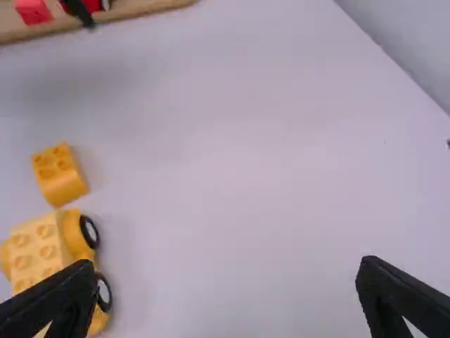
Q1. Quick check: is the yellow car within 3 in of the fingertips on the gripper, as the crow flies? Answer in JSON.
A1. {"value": false}

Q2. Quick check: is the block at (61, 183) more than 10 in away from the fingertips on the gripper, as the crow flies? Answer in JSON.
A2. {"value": false}

